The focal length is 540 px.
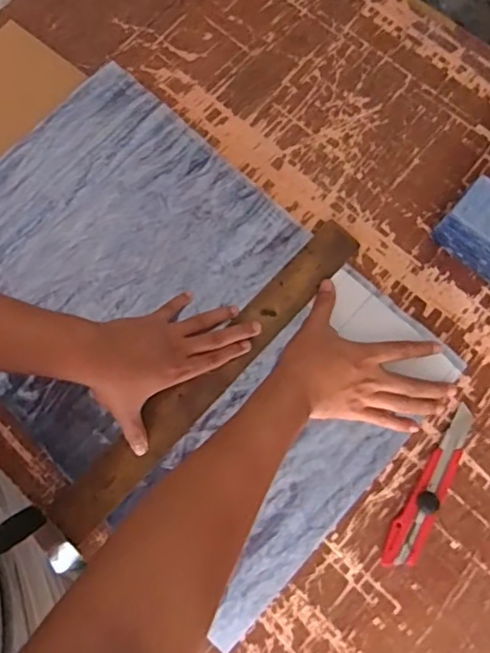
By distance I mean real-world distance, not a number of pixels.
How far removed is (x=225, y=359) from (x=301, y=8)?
1.600 feet

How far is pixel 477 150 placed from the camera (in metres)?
0.658

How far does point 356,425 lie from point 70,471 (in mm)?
305

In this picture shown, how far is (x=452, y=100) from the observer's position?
67.0cm

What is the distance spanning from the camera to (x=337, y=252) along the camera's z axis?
0.623 m

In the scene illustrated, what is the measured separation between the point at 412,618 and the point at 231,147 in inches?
21.31

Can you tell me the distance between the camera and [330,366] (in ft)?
1.792

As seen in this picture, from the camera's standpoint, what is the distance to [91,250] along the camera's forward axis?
0.628m

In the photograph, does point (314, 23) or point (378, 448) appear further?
point (314, 23)

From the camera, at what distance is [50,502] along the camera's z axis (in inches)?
23.19

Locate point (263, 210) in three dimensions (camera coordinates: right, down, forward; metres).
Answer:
(0.022, -0.141, 0.639)

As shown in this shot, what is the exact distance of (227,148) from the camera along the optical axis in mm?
655

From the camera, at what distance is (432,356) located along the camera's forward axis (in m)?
0.599

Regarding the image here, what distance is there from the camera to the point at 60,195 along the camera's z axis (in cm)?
63.4

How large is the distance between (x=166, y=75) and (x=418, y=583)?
0.647 m

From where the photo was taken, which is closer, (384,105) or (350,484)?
(350,484)

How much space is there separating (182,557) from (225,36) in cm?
61.9

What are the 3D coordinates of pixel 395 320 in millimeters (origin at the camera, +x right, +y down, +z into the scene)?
(167, -9, 608)

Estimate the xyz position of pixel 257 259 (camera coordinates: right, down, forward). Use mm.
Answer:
(14, -81, 629)

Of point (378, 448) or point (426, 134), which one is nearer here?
point (378, 448)

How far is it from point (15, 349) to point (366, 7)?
0.625m
